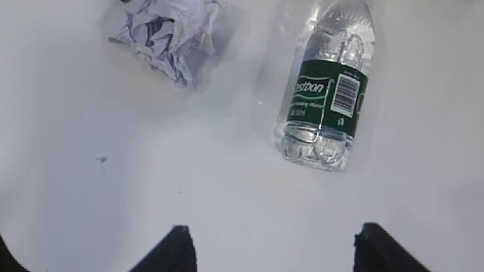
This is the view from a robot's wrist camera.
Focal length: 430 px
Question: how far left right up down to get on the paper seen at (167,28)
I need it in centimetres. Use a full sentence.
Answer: The horizontal and vertical correction to target the paper seen at (167,28) is 7.4 cm left and 2.1 cm up.

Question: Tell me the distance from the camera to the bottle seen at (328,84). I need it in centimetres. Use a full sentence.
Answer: Along the camera's viewing axis, the bottle seen at (328,84) is 34.6 cm out.

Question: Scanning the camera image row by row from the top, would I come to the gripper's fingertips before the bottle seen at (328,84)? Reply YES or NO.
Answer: NO.

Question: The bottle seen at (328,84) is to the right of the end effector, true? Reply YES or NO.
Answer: YES.

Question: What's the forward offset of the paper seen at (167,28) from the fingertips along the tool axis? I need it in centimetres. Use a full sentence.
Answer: Counting only the direction the gripper points, the paper seen at (167,28) is ahead of the jaw tips by 22.7 cm.

